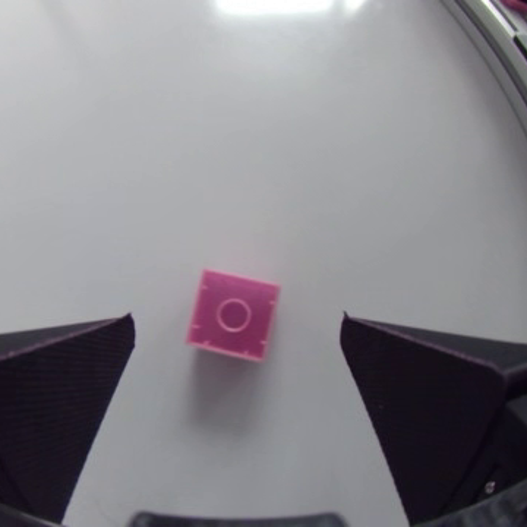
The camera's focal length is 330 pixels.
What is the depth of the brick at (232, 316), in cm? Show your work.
Real span ≈ 3.2 cm
Opposite edges: (223, 354), (242, 277)
Span in the image = √((242 - 223)² + (354 - 277)²) = 79 px
Distance from the camera = focal length · real span / span in the image = 330 · 3.2 / 79 = 13.4 cm
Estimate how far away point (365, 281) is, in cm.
14.9
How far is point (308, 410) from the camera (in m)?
0.14
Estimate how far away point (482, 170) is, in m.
0.16
